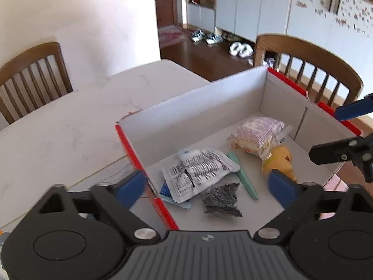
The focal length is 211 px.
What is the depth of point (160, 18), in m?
2.790
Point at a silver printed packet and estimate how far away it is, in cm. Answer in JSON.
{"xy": [198, 170], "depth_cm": 29.5}
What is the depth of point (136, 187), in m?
0.125
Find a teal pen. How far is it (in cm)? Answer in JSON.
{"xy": [243, 178], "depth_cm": 31.0}
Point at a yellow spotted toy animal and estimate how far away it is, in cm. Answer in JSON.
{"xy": [280, 161], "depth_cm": 28.1}
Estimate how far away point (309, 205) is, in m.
0.074
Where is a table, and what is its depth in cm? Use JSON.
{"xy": [54, 136], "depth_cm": 36.9}
